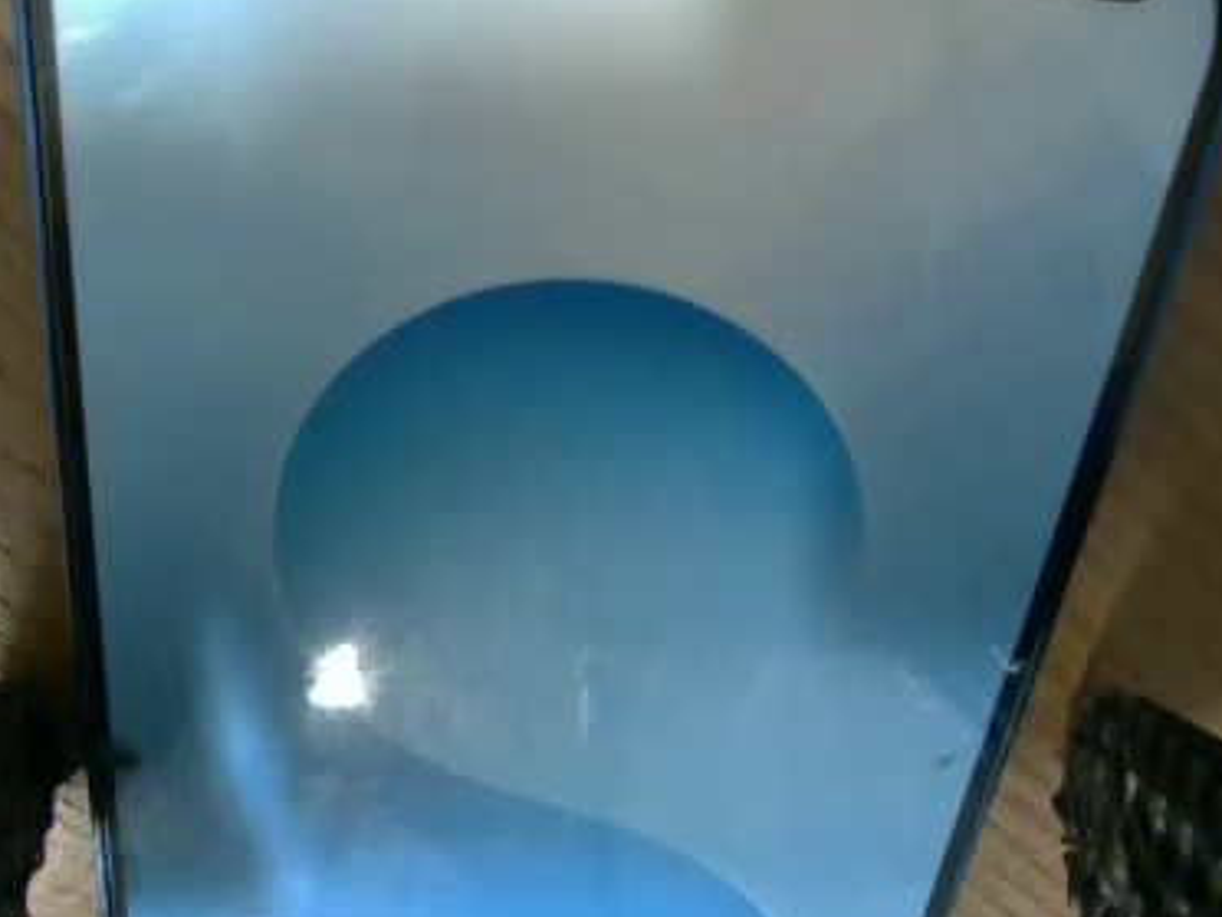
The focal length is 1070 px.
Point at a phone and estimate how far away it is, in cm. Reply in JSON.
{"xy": [622, 149], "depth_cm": 7.4}
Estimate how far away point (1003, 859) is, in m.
0.10
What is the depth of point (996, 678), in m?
0.09
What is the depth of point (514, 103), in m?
0.07
